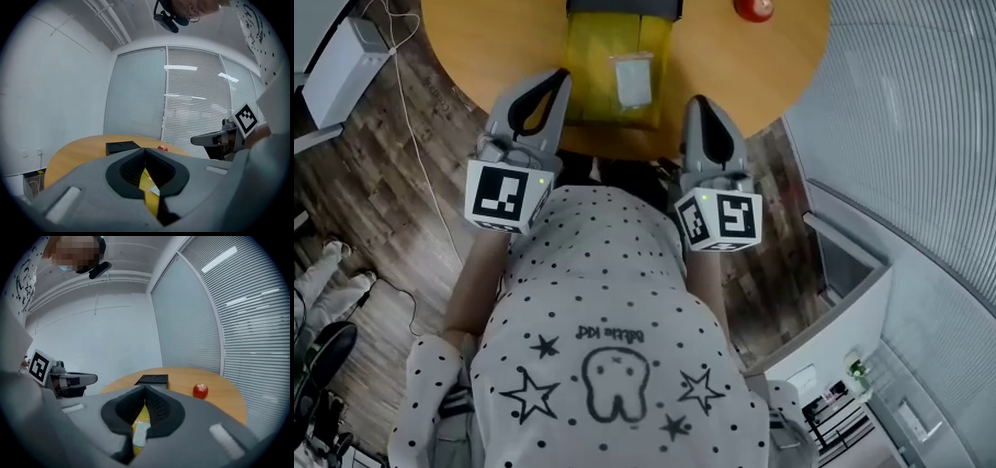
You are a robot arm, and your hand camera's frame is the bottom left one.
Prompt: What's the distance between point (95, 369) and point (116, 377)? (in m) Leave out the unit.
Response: 0.52

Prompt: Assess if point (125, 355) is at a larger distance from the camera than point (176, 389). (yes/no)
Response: yes

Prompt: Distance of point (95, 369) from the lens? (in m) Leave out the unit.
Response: 1.31

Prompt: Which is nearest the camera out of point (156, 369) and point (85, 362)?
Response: point (156, 369)

